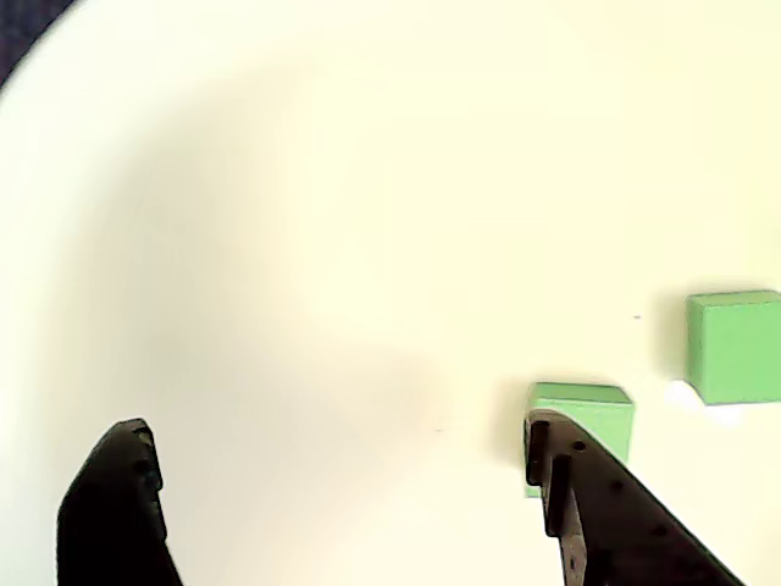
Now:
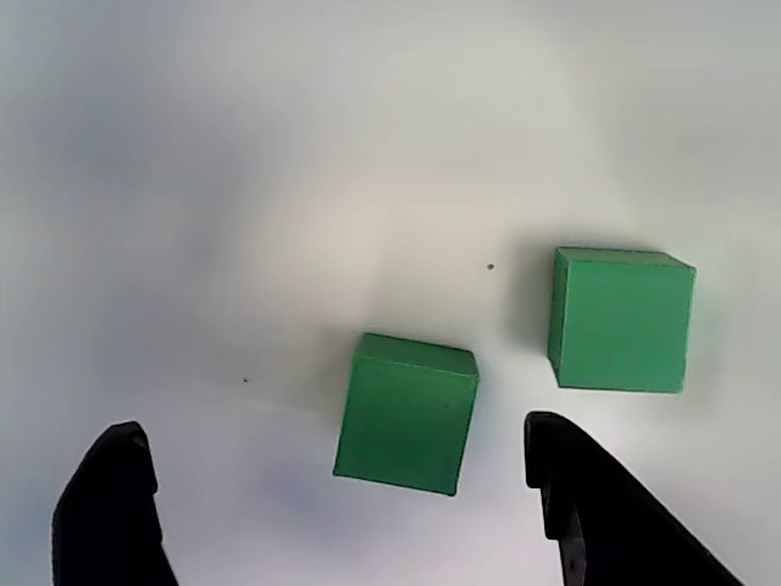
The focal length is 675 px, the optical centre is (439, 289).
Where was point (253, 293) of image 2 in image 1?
[449, 360]
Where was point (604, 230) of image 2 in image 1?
[721, 275]
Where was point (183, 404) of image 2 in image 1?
[393, 459]
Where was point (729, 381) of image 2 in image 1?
out of view
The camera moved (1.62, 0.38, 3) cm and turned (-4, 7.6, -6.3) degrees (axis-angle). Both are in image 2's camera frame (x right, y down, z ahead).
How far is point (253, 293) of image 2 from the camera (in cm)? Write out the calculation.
Match in image 1: (449, 360)
Lens distortion: small
Corrected for the turn = (449, 360) rotated by (4, -7.6, 6.3) degrees = (354, 309)
Disparity in x = 354 - 253 = 101 px
Pixels from centre = 354 - 439 = -85 px
Depth = (focal length · move right - pixels from centre · move ahead) / disparity = (675 · 1.62 - (-85) · 3) / 101 = (1093.5 - (-255)) / 101 = 1348.5 / 101 = 13.4 cm
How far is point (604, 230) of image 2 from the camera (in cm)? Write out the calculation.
Match in image 1: (721, 275)
Lens distortion: too large to triangulate
Depth by eye ≈ 12.6 cm
